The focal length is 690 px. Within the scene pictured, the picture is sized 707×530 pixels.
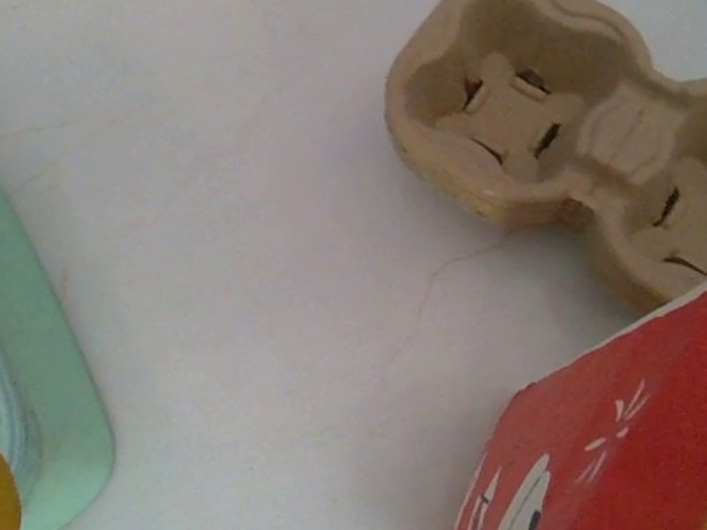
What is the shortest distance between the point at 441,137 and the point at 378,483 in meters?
0.171

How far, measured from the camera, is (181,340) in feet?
1.230

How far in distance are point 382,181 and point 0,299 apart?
202mm

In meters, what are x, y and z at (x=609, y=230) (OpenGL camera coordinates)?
(0.106, 0.015, -0.285)

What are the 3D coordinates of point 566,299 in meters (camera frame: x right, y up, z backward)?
(0.109, -0.018, -0.354)

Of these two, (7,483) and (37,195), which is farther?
(37,195)

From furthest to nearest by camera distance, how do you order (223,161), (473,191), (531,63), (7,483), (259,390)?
1. (223,161)
2. (259,390)
3. (531,63)
4. (473,191)
5. (7,483)

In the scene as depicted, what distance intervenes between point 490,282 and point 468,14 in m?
0.135

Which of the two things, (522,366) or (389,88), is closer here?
(389,88)

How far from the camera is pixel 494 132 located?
1.119ft

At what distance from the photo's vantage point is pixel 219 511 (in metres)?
0.351

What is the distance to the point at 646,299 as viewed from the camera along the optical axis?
0.941 ft

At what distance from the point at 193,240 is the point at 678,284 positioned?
0.812 ft

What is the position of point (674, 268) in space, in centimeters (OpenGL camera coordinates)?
(13.0, -0.1, -27.8)

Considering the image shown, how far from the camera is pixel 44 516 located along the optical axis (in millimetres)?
320

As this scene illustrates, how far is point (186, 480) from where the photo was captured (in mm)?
357

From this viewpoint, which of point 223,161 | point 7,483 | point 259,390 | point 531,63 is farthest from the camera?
point 223,161

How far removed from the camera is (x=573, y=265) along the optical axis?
0.358 metres

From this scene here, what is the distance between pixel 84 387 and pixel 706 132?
32.6 cm

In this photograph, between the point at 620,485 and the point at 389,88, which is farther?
the point at 389,88

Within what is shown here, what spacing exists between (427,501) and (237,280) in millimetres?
151

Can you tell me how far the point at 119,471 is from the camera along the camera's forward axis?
362mm

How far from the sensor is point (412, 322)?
1.186 ft
